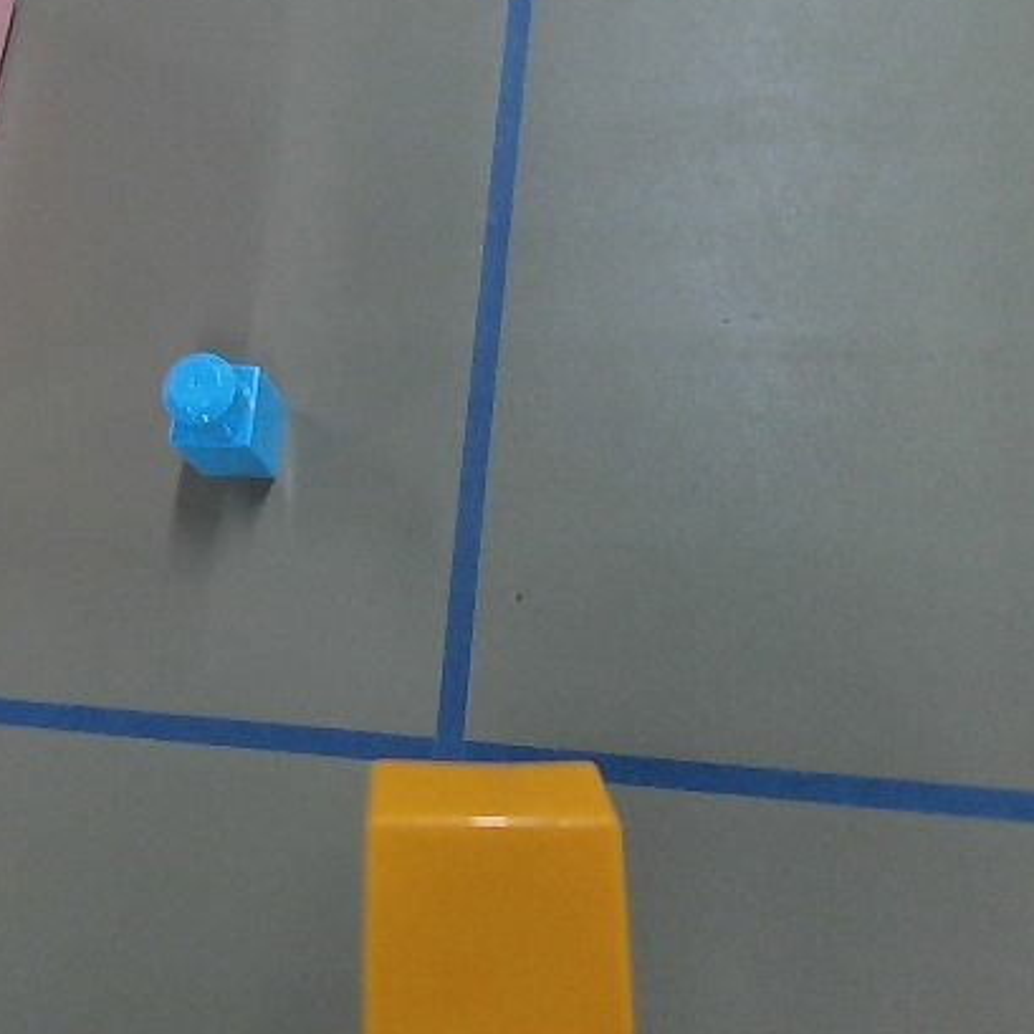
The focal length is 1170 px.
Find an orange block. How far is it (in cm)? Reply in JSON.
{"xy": [496, 898], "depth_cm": 14.6}
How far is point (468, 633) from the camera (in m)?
0.422
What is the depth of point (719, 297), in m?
0.442
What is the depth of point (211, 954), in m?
0.405
